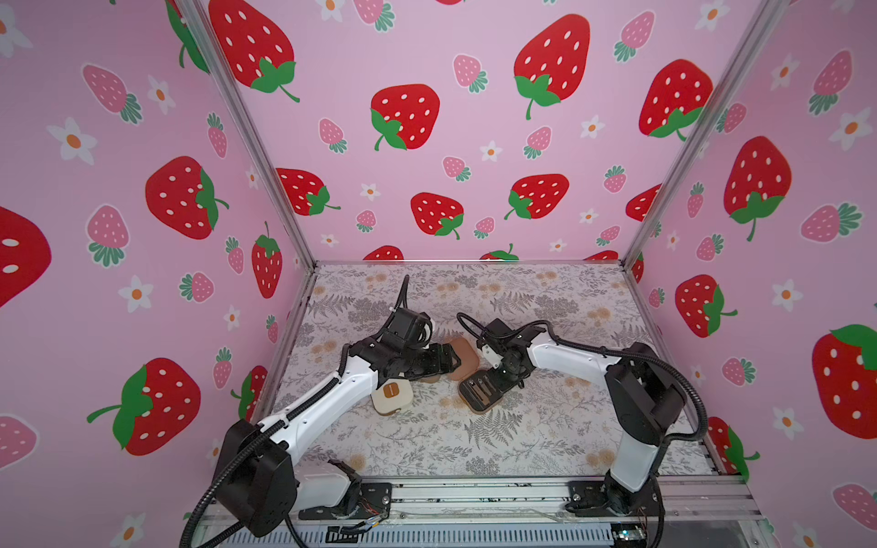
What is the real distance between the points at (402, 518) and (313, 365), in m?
0.480
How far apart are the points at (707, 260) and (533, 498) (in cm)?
75.0
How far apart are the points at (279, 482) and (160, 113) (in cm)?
71.0
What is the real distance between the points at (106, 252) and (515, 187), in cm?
94.1
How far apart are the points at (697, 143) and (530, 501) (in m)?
1.015
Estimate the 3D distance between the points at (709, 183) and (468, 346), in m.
0.789
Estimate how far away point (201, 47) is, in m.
0.727
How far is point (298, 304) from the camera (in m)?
1.171
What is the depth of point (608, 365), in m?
0.517
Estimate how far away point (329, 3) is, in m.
0.708
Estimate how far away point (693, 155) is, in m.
0.922
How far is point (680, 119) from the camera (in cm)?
88.2
